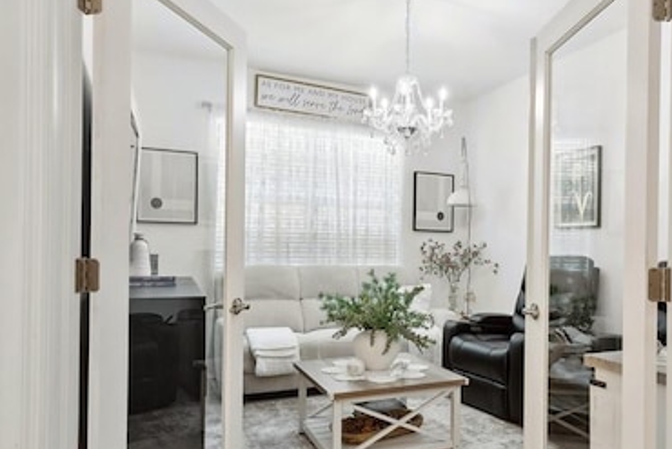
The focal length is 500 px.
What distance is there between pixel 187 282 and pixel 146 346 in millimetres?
298

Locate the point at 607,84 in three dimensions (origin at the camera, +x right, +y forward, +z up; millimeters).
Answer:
(942, 1665, 480)

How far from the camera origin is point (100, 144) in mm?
1568

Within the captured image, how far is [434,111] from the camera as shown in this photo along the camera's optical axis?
3.95m

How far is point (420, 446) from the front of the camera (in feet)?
9.13

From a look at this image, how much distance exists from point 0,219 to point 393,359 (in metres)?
2.14

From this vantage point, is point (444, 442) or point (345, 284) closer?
point (444, 442)

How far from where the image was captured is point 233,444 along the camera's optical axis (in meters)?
2.00

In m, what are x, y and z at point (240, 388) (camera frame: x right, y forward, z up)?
(-0.38, 2.07, -0.68)

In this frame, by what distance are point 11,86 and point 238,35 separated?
1.02 metres

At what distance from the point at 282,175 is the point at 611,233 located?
12.7 feet

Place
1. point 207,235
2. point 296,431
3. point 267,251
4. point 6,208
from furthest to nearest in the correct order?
1. point 267,251
2. point 296,431
3. point 207,235
4. point 6,208

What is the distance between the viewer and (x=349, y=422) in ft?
9.54

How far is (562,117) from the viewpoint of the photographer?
1898 mm

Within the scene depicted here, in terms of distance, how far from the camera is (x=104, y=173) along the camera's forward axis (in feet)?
5.12

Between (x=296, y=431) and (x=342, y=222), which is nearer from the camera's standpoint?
(x=296, y=431)

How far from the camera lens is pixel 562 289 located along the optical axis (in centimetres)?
182

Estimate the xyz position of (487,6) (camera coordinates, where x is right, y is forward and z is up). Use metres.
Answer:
(1.06, 3.48, 1.48)

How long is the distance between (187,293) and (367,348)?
4.31 feet

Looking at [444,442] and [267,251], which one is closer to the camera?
[444,442]

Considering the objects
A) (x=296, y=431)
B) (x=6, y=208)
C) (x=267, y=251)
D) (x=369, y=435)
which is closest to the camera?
(x=6, y=208)

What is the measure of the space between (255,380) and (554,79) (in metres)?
3.13

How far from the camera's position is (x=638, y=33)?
54.7 inches
